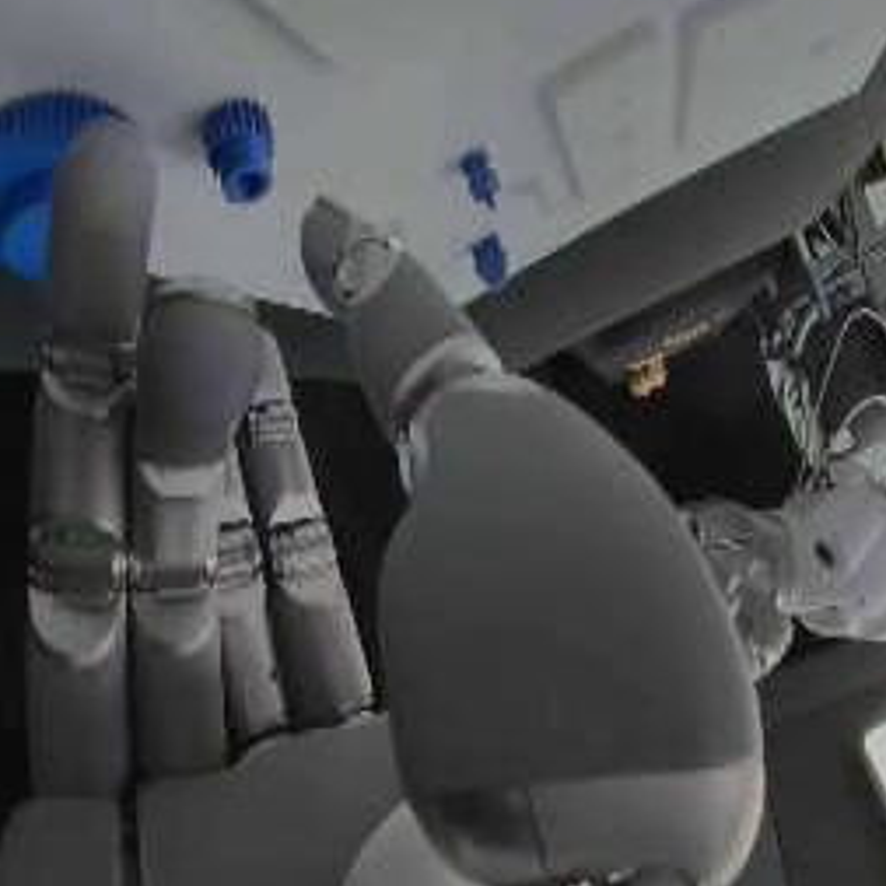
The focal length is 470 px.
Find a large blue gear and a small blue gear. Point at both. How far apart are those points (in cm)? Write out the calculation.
Large blue gear: at (8, 169), depth ≈ 9.6 cm
Small blue gear: at (236, 141), depth ≈ 12.2 cm
Gap across the image ≈ 5.9 cm
Depth gap = 12.2 − 9.6 = 2.6 cm
Distance = √(gap across the image² + depth gap²) = √(5.9² + 2.6²) = 6.4 cm
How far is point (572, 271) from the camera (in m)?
0.389
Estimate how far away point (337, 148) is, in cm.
16.1
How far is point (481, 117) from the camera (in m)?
0.166
